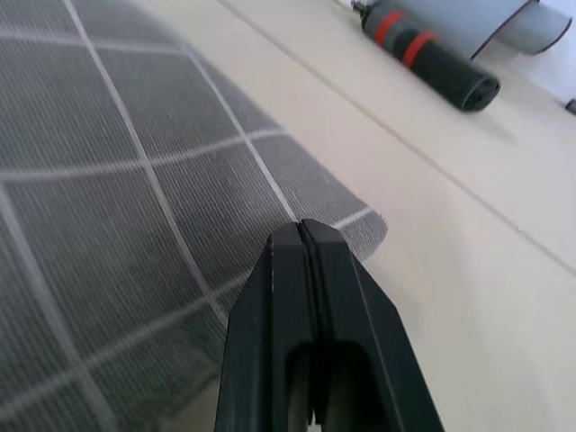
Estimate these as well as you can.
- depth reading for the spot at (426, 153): 0.237 meters.
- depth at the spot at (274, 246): 0.073 meters.
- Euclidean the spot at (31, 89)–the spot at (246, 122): 0.064 meters.
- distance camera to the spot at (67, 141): 0.092 meters.
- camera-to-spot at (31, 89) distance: 0.097 meters.
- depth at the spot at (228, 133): 0.119 meters.
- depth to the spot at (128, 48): 0.123 meters.
